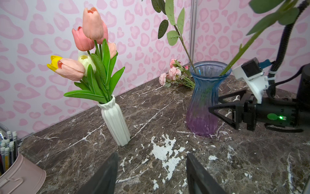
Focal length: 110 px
**Question:** How much more must the gripper move forward for its fingers to be level with the white ribbed vase seen at column 116, row 122?
**Answer:** around 0.20 m

**Question:** For alignment with the white ribbed vase seen at column 116, row 122, what lateral step should the arm take?
**Answer:** 0.11 m to the left

